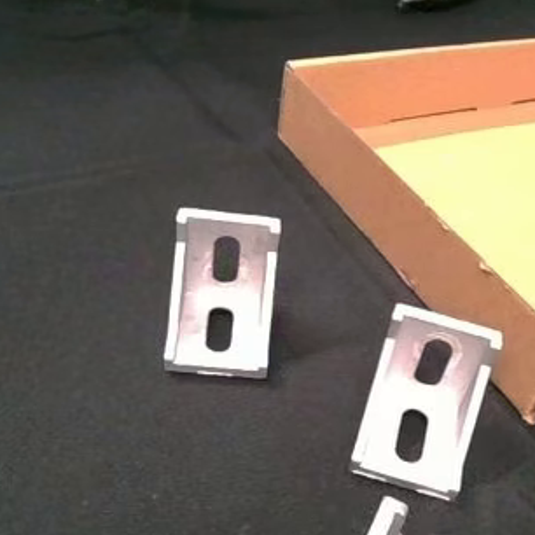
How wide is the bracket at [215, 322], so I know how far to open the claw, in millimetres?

I'd say 35 millimetres.

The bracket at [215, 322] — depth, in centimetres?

Looks like 25.3 centimetres.

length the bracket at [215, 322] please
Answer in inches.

Approximately 2.2 inches.

